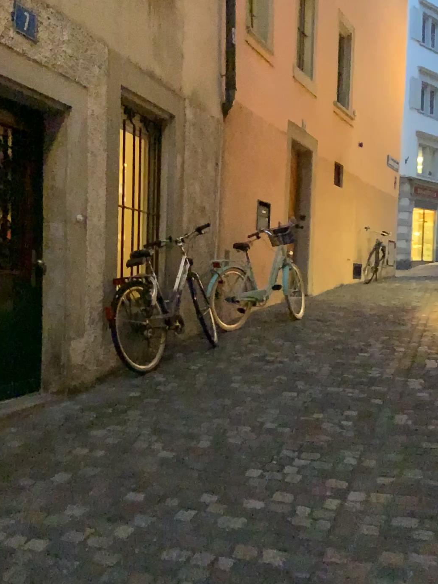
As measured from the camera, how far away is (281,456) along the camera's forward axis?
3347 millimetres

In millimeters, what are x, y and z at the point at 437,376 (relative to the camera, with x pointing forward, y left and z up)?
(4678, -1513, -585)

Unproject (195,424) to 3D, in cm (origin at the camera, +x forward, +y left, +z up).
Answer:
(384, 14, -75)

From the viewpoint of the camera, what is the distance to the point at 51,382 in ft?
14.9

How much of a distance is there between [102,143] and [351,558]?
3399 mm

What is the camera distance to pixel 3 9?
12.3 ft

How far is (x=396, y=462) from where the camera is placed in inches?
127

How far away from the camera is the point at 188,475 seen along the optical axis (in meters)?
3.12

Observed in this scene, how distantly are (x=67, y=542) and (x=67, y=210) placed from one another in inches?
102

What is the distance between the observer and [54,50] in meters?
4.25

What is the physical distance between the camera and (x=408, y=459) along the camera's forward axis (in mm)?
3252

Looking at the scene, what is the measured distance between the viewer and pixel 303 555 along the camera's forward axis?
2396 mm

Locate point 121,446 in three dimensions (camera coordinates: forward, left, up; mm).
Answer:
(3503, 505, -803)

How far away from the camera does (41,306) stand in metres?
4.50

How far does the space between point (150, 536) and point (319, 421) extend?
156 centimetres
